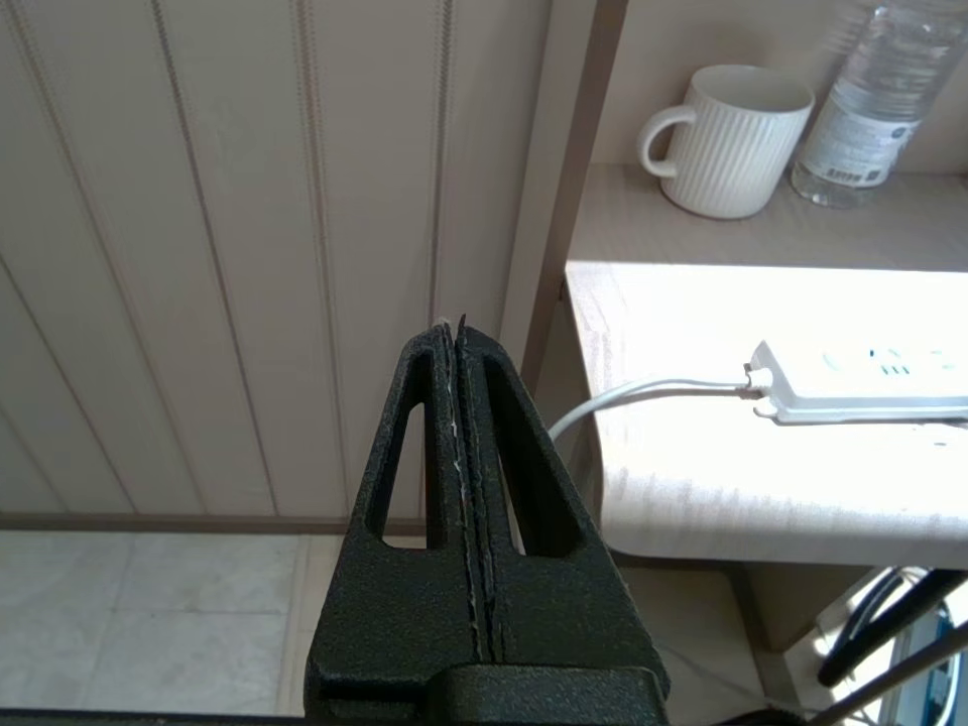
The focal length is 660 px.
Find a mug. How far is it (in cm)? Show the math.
Pixel: (740, 117)
Endpoints: (685, 207), (752, 65)
Span in pixels = √((752 - 685)² + (207 - 65)²) = 157 px
True span ≈ 12.2 cm
Distance from the camera = focal length × true span / span in pixels = 660 × 12.2 / 157 = 51.3 cm
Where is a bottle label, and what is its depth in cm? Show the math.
Pixel: (852, 149)
Endpoints: (848, 186), (866, 116)
Span in pixels = √((866 - 848)² + (186 - 116)²) = 72 px
True span ≈ 5.3 cm
Distance from the camera = focal length × true span / span in pixels = 660 × 5.3 / 72 = 48.6 cm
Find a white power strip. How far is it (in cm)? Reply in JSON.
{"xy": [848, 381], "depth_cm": 38.3}
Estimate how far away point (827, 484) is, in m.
0.37
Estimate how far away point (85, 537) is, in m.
1.10
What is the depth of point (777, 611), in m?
0.99
